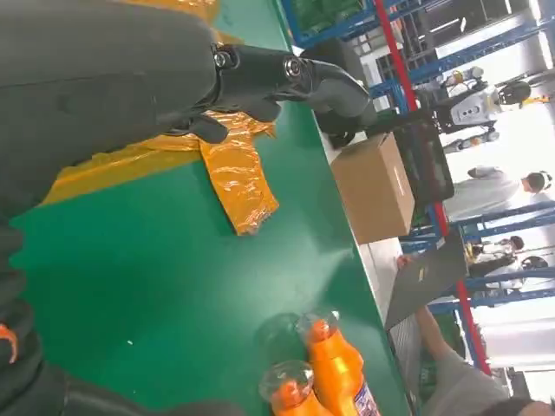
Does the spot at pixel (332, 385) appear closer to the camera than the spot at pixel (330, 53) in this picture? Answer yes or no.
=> Yes
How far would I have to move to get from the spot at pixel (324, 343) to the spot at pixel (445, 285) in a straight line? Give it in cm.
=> 54.1 centimetres
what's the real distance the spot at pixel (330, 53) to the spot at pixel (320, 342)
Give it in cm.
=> 66.3 centimetres
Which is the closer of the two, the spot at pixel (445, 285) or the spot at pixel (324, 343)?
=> The spot at pixel (324, 343)
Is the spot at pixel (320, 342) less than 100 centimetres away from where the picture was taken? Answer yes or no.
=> Yes
